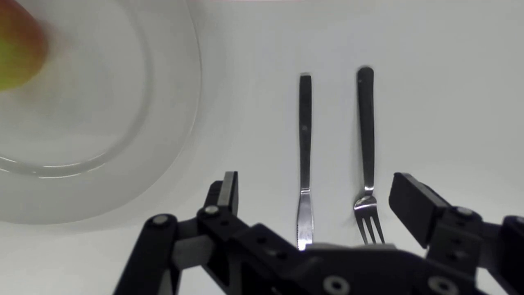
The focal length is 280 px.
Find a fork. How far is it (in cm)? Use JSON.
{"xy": [364, 207], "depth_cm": 28.8}
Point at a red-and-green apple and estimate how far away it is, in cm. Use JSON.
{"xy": [22, 36], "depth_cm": 17.9}
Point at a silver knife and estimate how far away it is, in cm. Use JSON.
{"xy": [304, 216], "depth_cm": 28.5}
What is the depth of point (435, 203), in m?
0.118
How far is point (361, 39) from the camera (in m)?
0.248
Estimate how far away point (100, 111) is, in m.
0.233
